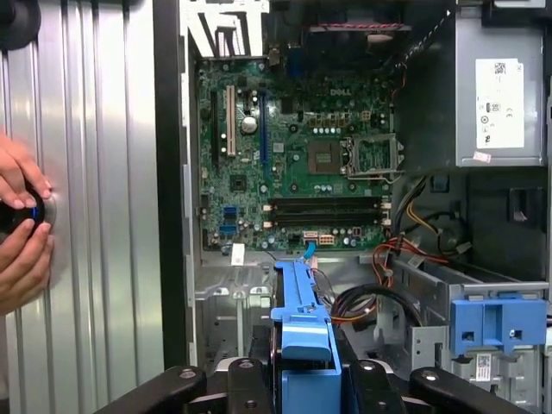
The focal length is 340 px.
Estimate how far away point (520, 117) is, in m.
0.298
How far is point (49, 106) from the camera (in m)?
0.442
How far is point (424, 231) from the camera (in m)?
0.452
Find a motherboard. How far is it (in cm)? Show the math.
Pixel: (299, 155)
Opposite edges: (298, 78), (300, 248)
Size in the image = sqrt((300 - 298)**2 + (248 - 78)**2) = 170 px
Real size ~ 21.5 cm
Distance from the camera = focal length * real size / size in the image = 340 * 21.5 / 170 = 43.0 cm
